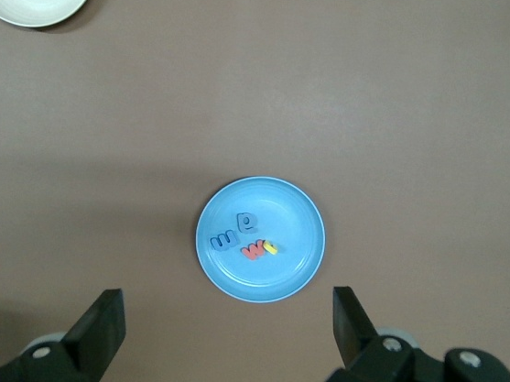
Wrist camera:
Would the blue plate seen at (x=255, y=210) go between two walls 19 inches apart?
yes
